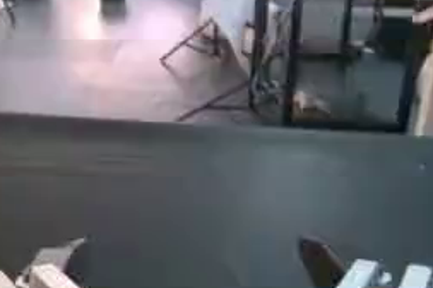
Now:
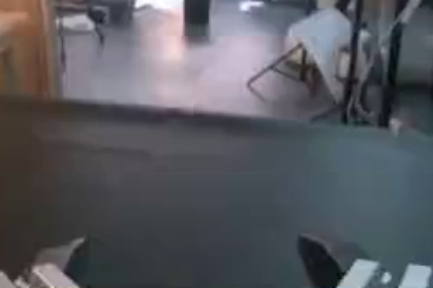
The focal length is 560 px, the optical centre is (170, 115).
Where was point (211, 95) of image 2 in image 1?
[124, 73]
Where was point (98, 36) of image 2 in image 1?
[9, 16]
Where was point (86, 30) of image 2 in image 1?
out of view
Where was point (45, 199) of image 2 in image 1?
out of view
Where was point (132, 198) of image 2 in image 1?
out of view
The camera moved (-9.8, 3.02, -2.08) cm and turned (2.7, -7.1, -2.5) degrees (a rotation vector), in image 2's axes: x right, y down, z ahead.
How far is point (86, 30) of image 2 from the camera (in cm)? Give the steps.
Match in image 1: out of view, so can't triangulate
Depth ≈ 522.3 cm
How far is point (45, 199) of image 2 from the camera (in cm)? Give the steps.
Match in image 1: out of view, so can't triangulate
Depth ≈ 48.4 cm
